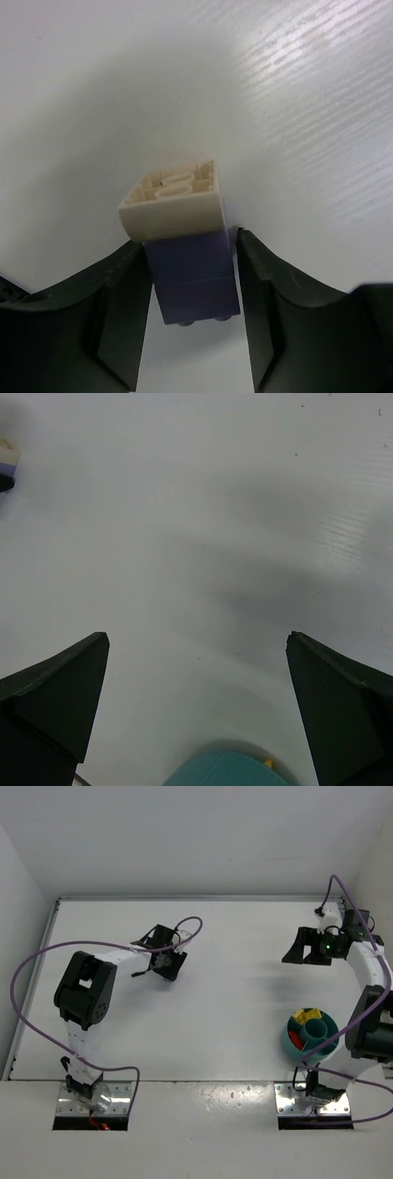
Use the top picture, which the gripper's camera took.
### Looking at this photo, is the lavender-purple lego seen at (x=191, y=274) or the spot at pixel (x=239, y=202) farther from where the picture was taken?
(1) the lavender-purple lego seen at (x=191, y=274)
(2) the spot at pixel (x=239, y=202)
(2) the spot at pixel (x=239, y=202)

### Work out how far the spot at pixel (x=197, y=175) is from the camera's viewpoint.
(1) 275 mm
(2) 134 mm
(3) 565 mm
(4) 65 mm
(2) 134 mm

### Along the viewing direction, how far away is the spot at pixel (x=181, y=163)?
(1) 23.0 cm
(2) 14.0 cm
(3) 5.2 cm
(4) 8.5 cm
(2) 14.0 cm

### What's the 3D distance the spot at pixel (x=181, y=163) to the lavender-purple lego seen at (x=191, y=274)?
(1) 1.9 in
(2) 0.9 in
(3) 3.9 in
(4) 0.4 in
(1) 1.9 in

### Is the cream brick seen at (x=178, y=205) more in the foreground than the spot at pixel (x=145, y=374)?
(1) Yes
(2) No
(1) Yes

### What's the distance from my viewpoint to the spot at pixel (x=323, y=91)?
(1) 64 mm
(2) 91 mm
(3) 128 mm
(3) 128 mm

